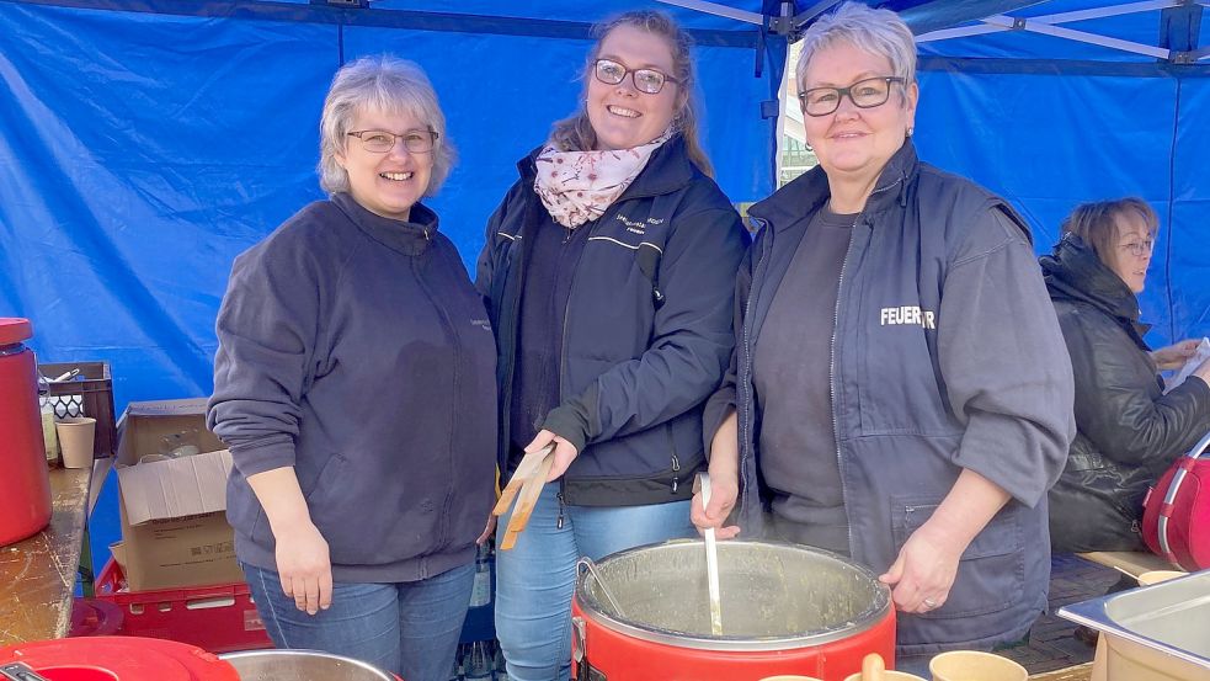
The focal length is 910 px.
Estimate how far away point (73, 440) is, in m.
2.561
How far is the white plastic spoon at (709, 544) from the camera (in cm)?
140.4
